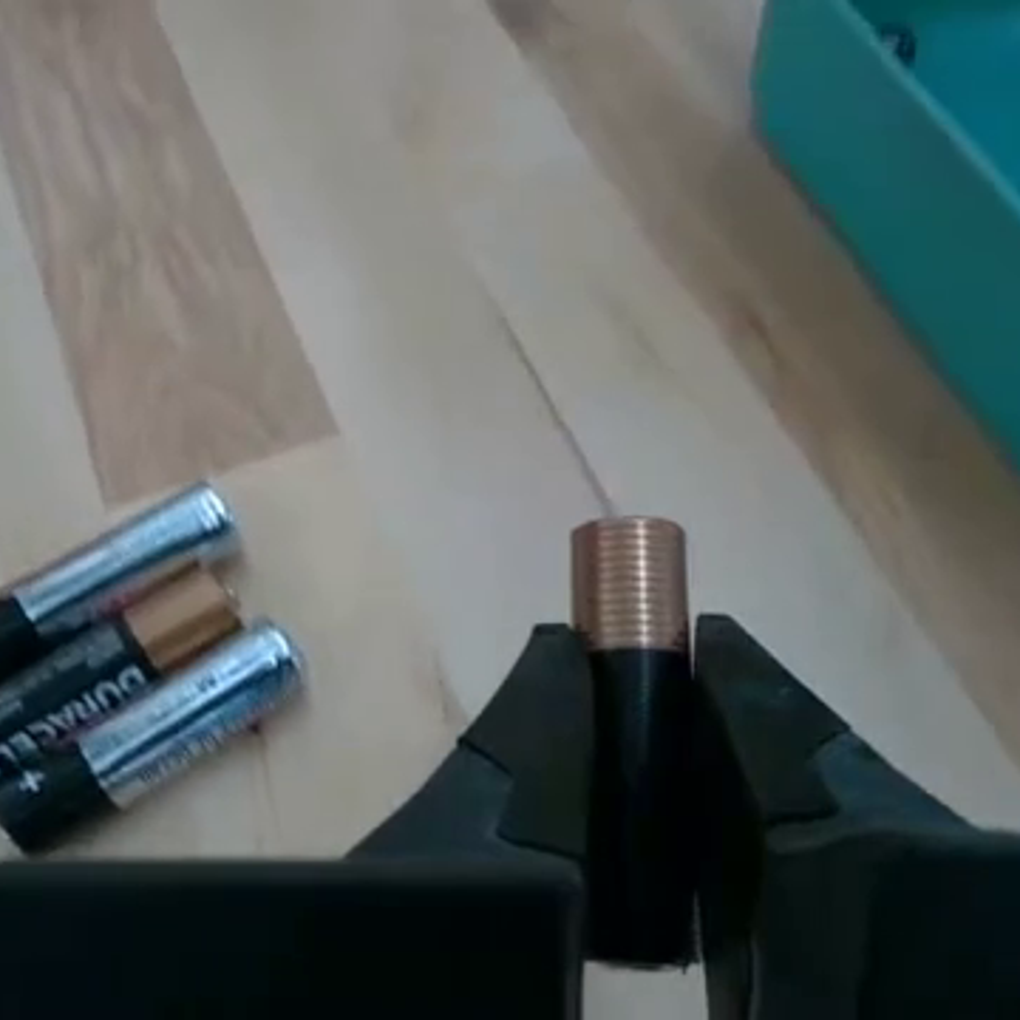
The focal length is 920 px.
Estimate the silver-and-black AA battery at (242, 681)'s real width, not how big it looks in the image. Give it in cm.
About 1.3 cm.
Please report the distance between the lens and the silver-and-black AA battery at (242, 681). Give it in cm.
Around 14.6 cm.
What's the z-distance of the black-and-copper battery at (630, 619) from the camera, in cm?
About 9.6 cm from the camera.
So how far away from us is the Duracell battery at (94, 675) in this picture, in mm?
143 mm.
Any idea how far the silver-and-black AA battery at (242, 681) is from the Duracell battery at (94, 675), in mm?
23 mm
